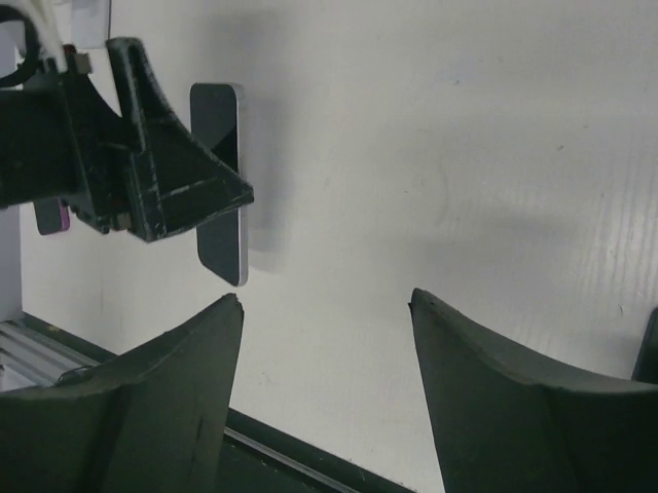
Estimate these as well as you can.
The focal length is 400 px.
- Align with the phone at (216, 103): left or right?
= left
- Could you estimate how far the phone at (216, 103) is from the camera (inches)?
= 11.1
